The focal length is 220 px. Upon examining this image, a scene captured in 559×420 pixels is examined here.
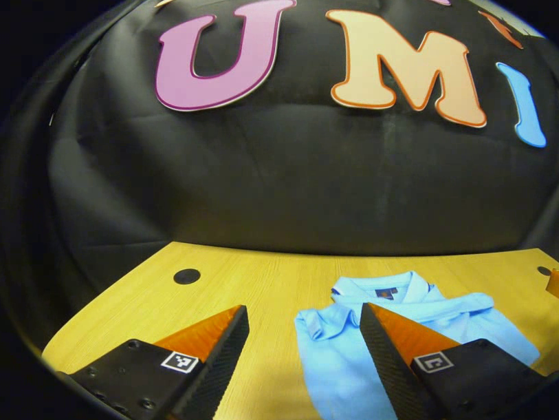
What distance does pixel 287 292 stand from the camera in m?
0.343

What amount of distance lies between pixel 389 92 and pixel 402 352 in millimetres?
411

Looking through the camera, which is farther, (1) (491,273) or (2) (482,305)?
(1) (491,273)

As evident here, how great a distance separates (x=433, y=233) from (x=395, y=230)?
3.68 inches

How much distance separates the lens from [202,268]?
0.421 meters

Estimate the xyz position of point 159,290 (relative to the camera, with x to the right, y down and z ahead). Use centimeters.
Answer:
(-22.4, 16.0, 33.4)

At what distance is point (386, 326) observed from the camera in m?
0.102

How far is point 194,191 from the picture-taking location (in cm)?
43.8

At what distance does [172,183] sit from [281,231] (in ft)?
0.865

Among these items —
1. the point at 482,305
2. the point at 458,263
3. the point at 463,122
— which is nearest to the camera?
the point at 482,305

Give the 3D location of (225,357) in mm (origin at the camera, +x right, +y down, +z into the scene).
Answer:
(-32, 88, 90)

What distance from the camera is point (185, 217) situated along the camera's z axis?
0.470 metres

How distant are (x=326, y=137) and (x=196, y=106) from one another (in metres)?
0.258

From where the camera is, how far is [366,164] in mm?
359

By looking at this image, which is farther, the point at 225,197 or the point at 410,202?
the point at 225,197

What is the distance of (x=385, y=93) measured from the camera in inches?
11.89

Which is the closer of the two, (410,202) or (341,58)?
(341,58)

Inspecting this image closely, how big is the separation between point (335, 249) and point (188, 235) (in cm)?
34.0

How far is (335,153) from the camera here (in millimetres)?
363

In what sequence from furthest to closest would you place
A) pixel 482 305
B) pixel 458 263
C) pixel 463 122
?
pixel 458 263 > pixel 463 122 > pixel 482 305

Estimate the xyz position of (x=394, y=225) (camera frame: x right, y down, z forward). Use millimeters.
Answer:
(227, 34, 393)

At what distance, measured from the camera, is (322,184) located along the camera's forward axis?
389 mm

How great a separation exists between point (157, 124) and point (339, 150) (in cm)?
37.8
